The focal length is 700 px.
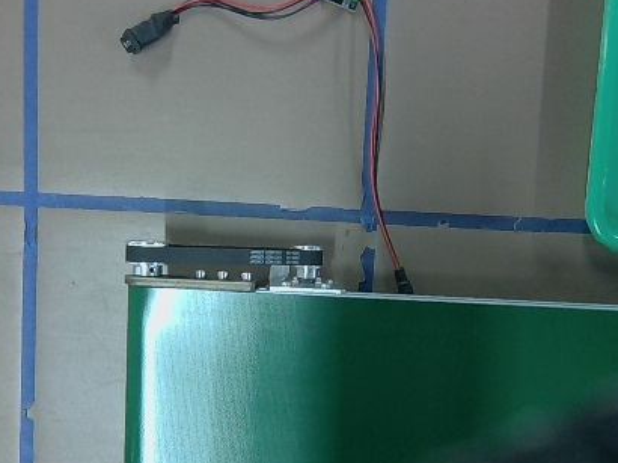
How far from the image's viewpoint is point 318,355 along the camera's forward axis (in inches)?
16.90

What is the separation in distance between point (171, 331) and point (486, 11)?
0.302 metres

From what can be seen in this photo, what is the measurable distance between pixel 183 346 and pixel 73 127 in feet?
0.593

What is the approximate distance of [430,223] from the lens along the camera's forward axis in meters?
0.496

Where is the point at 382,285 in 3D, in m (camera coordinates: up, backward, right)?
(-0.039, -0.498, 0.052)

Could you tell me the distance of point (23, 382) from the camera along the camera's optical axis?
1.649ft

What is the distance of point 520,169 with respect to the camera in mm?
495

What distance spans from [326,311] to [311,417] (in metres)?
0.067

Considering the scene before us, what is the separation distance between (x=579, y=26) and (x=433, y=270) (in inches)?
7.65

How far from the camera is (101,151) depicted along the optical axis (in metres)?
0.495

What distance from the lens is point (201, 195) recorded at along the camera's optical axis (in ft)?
1.628

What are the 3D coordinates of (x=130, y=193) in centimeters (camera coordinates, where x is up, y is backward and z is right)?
(2.7, -49.6, -12.7)

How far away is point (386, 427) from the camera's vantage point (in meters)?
0.431

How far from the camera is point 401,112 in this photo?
1.618 feet

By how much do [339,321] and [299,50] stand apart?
19.3 centimetres

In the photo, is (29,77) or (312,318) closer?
(312,318)

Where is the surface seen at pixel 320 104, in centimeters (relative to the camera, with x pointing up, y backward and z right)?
(8.8, -49.3, 0.8)

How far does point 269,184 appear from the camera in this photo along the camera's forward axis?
496mm

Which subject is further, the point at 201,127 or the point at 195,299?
the point at 201,127
